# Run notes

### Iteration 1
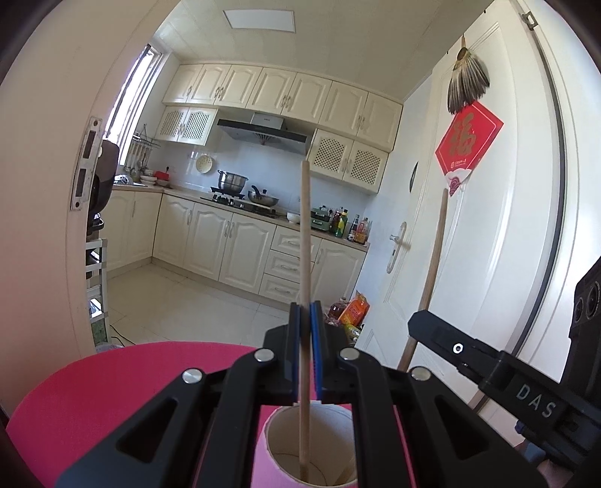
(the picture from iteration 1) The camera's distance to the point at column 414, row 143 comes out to 1.44 m.
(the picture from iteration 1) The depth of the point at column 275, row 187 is 2.42 m.

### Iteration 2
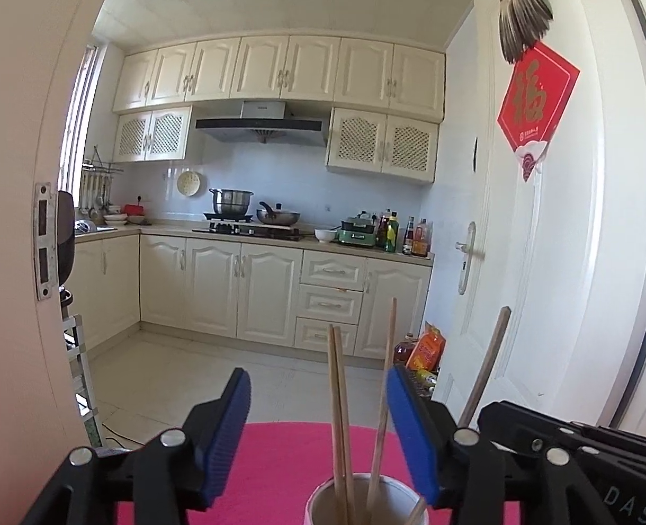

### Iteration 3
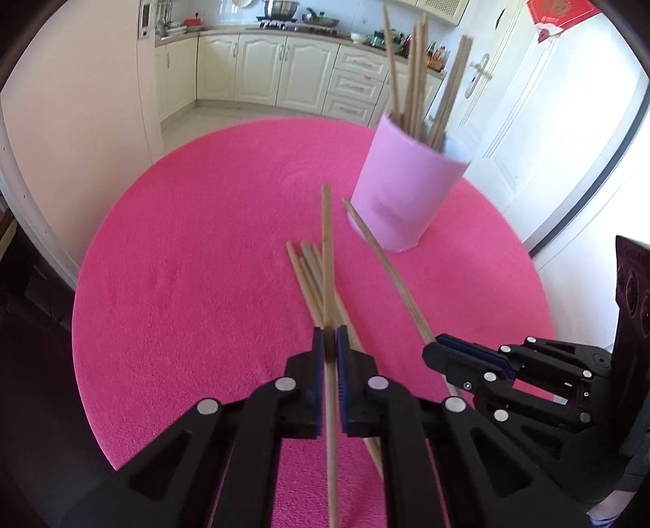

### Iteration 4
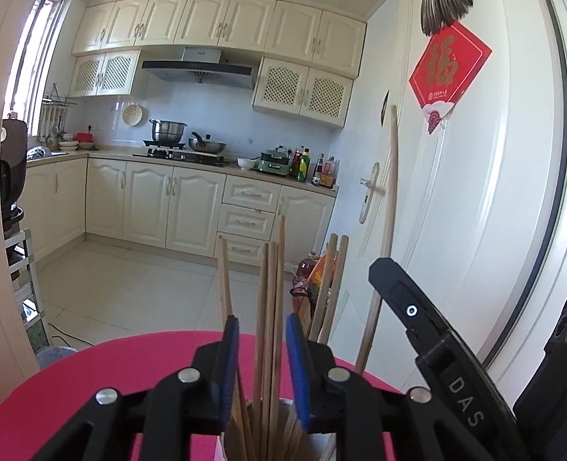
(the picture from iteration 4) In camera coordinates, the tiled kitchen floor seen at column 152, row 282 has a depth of 1.70 m.

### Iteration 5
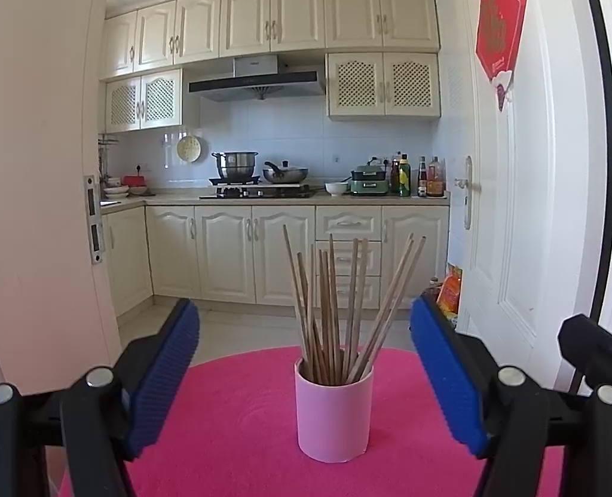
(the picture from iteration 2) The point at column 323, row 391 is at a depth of 1.80 m.
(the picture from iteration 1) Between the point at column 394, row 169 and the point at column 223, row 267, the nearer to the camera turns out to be the point at column 394, row 169.
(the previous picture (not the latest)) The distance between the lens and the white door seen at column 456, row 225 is 0.51 m.
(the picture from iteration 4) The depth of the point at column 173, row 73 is 1.90 m.
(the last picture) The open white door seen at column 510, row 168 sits 0.79 m from the camera.
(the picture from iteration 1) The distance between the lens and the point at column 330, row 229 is 2.23 m.
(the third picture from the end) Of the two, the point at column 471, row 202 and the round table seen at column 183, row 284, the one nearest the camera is the round table seen at column 183, row 284.
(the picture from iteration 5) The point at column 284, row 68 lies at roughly 2.42 m from the camera.
